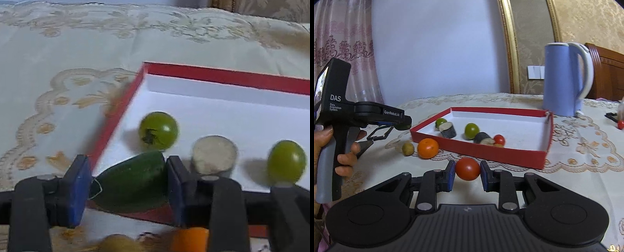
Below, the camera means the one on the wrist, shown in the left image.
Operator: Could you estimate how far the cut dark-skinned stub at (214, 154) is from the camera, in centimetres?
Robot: Close to 24.9 centimetres.
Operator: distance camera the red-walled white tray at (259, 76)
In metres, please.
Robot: Looks like 0.358 metres.
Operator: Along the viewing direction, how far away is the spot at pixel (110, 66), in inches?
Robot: It's about 17.2 inches away.
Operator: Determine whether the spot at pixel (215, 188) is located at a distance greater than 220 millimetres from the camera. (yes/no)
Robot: No
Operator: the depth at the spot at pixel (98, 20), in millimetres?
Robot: Somewhere near 586 millimetres.
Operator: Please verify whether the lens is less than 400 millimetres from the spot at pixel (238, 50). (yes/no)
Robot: No
